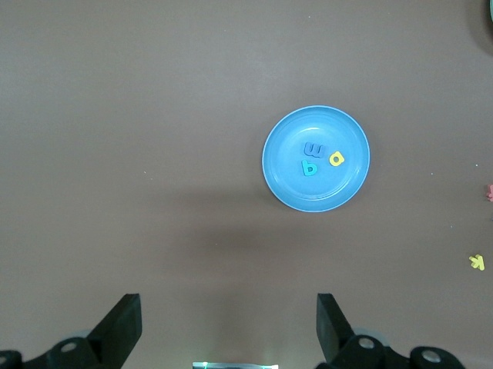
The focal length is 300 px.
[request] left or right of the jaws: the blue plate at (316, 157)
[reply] Confirmed: right.
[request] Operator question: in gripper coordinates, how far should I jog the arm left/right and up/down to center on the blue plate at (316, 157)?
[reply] The gripper should go 5.4 inches right and 3.3 inches up.
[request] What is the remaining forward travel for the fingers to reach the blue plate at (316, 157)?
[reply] 16.1 inches ahead.
